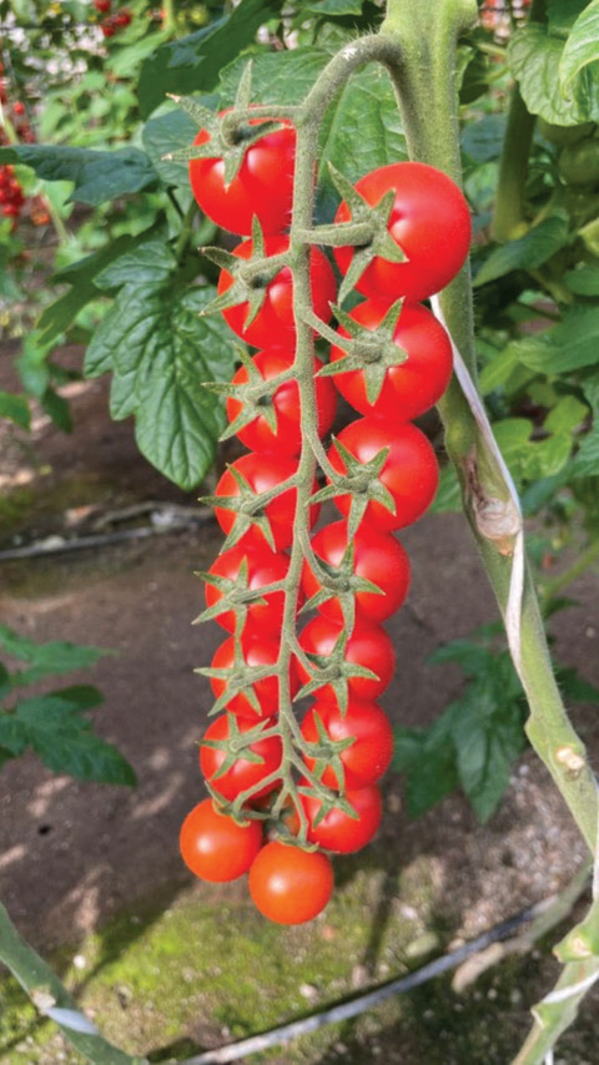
distance from camera to the red fruit on vine at (413, 231)?
31.2cm.
In three-dimensional space, how far apart are the red fruit on vine at (413, 231) and the green leaf at (165, 366)?
20.9cm.
How far from the camera would you say point (394, 420) is?
34.7cm.
Say how much deeper point (82, 170) sits than point (263, 464).
16.7cm.
